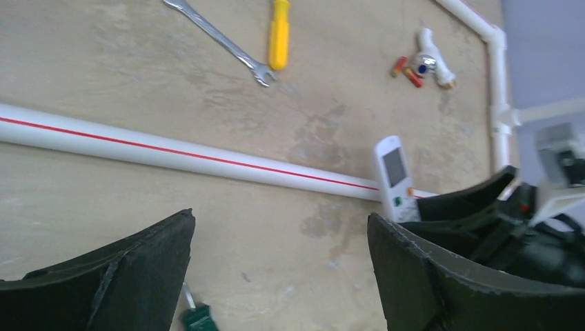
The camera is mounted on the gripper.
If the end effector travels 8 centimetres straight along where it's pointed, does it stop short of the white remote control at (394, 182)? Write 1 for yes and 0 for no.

1

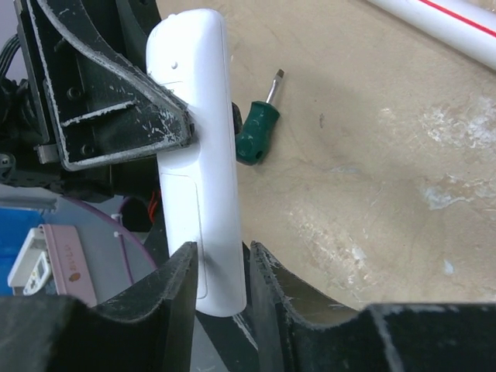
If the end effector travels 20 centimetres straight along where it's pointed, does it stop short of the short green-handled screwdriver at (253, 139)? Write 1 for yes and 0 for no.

0

